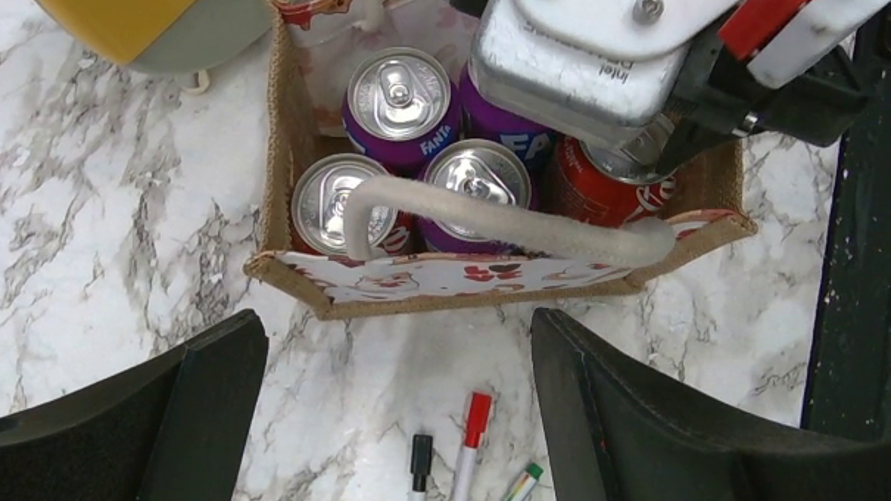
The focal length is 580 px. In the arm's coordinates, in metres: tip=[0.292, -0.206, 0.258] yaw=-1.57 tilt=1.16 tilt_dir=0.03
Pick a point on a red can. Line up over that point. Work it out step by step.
Red can: at (598, 187)
Spot straight below the gripper: (434, 379)
Error right in the image ≈ 0.086 m
Error up in the image ≈ 0.083 m
Image right, in the arm's axes = (cos(yaw), sin(yaw)) = (cos(-1.57), sin(-1.57)) = (0.001, -1.000)
Image up, in the arm's axes = (-sin(yaw), cos(yaw)) = (1.000, 0.001)
Move = error right × image right + error up × image up = 0.086 × (0.001, -1.000) + 0.083 × (1.000, 0.001) = (0.083, -0.086) m
Goal = tip + move = (0.292, -0.206) + (0.083, -0.086) = (0.375, -0.292) m
Length of the move = √(0.083² + (-0.086)²) = 0.120 m
Lined up to begin with (within 0.02 m)? 0.120 ≥ 0.02, so no
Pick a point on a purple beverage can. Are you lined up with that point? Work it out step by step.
Purple beverage can: at (401, 109)
Spot straight below the gripper: (434, 379)
Error right in the image ≈ -0.011 m
Error up in the image ≈ 0.129 m
Image right, in the arm's axes = (cos(yaw), sin(yaw)) = (cos(-1.57), sin(-1.57)) = (0.001, -1.000)
Image up, in the arm's axes = (-sin(yaw), cos(yaw)) = (1.000, 0.001)
Move = error right × image right + error up × image up = -0.011 × (0.001, -1.000) + 0.129 × (1.000, 0.001) = (0.129, 0.011) m
Goal = tip + move = (0.292, -0.206) + (0.129, 0.011) = (0.421, -0.195) m
Length of the move = √(0.129² + 0.011²) = 0.129 m
Lined up (within 0.02 m)? 0.129 ≥ 0.02, so no
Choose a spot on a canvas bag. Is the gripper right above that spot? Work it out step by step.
Canvas bag: at (395, 6)
Spot straight below the gripper: (434, 379)
Error right in the image ≈ -0.015 m
Error up in the image ≈ 0.190 m
Image right, in the arm's axes = (cos(yaw), sin(yaw)) = (cos(-1.57), sin(-1.57)) = (0.001, -1.000)
Image up, in the arm's axes = (-sin(yaw), cos(yaw)) = (1.000, 0.001)
Move = error right × image right + error up × image up = -0.015 × (0.001, -1.000) + 0.190 × (1.000, 0.001) = (0.190, 0.015) m
Goal = tip + move = (0.292, -0.206) + (0.190, 0.015) = (0.482, -0.191) m
Length of the move = √(0.190² + 0.015²) = 0.191 m
Lined up (within 0.02 m)? 0.191 ≥ 0.02, so no
